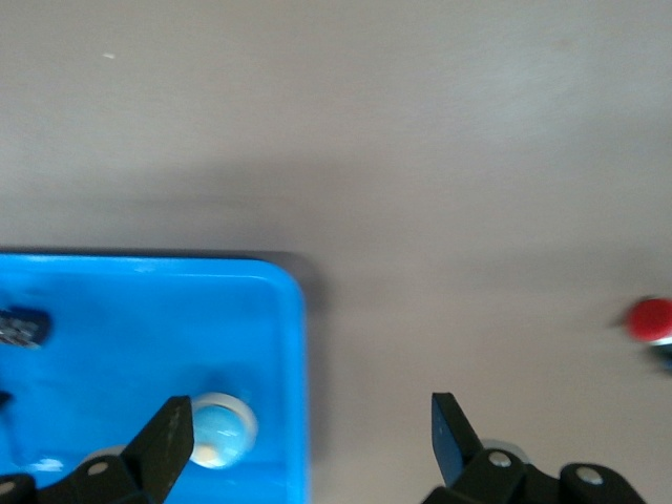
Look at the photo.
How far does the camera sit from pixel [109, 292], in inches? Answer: approximately 13.8 inches
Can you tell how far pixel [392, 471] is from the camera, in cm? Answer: approximately 38.8 centimetres
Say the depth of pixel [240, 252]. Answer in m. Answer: approximately 0.336 metres
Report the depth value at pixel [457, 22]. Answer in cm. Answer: approximately 27.9 centimetres
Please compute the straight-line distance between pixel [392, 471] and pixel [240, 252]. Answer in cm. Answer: approximately 25.4 centimetres
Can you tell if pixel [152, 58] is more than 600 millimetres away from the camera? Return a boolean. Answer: false
